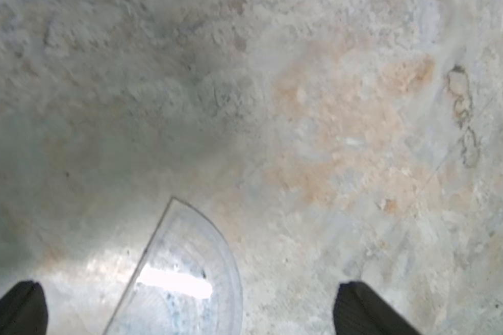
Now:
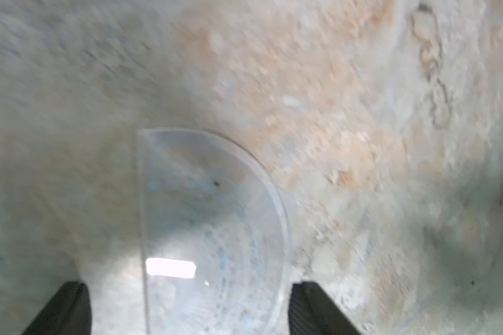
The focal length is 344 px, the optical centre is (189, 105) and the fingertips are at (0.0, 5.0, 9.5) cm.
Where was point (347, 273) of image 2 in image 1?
[389, 286]
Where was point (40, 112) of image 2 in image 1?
[181, 144]
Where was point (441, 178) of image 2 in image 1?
[469, 210]
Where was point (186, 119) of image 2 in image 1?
[276, 153]
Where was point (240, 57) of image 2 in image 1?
[317, 107]
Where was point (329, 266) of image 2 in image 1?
[375, 279]
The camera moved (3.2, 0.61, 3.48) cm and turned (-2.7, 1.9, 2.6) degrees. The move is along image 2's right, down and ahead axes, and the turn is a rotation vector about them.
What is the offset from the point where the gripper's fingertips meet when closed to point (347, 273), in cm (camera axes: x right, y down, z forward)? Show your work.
Same point in image 1: (389, 286)
Lens distortion: small
Without the rotation = (389, 286) rotated by (2.7, -1.9, -2.6) degrees = (377, 254)
Shift in x = 377 - 347 = 30 px
Pixels from centre = 377 - 189 = 188 px
Depth = (focal length * move right - pixels from centre * move ahead) / shift = (344 * 3.2 - 188 * 3.48) / 30 = (1100.8 - 654.24) / 30 = 446.56 / 30 = 14.9 cm
Right of the camera: about 6.9 cm
Down from the camera: about 6.8 cm
Offset = (right, down, depth) - fingertips = (6.9, 6.8, 14.9) - (0.0, 5.0, 9.5) = (6.9, 1.8, 5.4) cm
Is that point where the fingertips would close? no
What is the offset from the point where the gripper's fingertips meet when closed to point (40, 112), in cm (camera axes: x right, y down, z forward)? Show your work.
Same point in image 1: (181, 144)
Lens distortion: small
Without the rotation = (181, 144) rotated by (2.7, -1.9, -2.6) degrees = (171, 128)
Shift in x = 171 - 40 = 131 px
Pixels from centre = 171 - 189 = -18 px
Depth = (focal length * move right - pixels from centre * move ahead) / shift = (344 * 3.2 - (-18) * 3.48) / 131 = (1100.8 - (-62.64)) / 131 = 1163.44 / 131 = 8.9 cm
Right of the camera = (x - centre x) * depth / focal length = (40 - 189) * 8.9 / 344 = -3.9 cm
Down from the camera = (y - centre y) * depth / focal length = (112 - 105) * 8.9 / 344 = 0.2 cm
Offset = (right, down, depth) - fingertips = (-3.9, 0.2, 8.9) - (0.0, 5.0, 9.5) = (-3.9, -4.8, -0.6) cm
Is that point where the fingertips would close? no
